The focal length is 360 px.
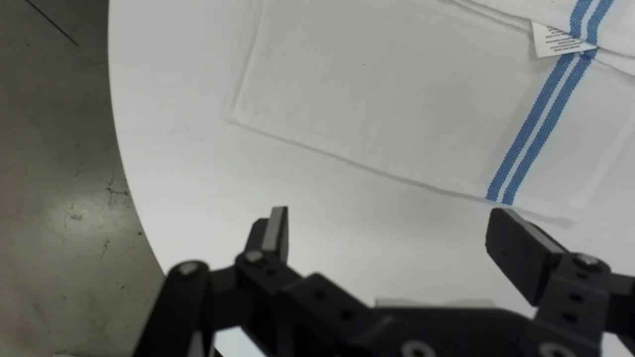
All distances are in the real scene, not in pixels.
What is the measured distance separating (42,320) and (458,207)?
162.4 cm

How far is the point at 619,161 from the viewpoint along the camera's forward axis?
0.984 feet

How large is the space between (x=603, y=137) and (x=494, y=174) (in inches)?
3.38

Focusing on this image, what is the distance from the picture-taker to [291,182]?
343mm

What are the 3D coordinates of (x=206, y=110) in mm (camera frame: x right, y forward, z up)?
(-101, 327, 62)

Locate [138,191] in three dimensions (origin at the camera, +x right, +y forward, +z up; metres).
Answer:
(-0.177, 0.358, -0.012)

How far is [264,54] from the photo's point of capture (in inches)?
12.13

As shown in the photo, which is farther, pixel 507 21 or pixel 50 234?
pixel 50 234

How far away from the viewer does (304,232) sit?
1.178ft

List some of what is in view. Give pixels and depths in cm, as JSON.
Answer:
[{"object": "small label", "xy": [557, 42], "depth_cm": 27.6}, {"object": "towel", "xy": [387, 89], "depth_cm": 30.8}]

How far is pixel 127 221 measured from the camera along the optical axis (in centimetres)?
123.3

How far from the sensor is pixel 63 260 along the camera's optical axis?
1.276 metres

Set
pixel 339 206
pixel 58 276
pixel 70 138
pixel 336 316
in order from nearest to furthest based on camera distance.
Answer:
pixel 336 316 → pixel 339 206 → pixel 70 138 → pixel 58 276

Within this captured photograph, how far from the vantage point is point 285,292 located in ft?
0.302

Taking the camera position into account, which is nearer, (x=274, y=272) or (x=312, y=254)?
(x=274, y=272)

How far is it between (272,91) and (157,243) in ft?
0.654

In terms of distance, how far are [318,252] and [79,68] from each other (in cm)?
107.3

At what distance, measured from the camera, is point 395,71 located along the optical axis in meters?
0.303
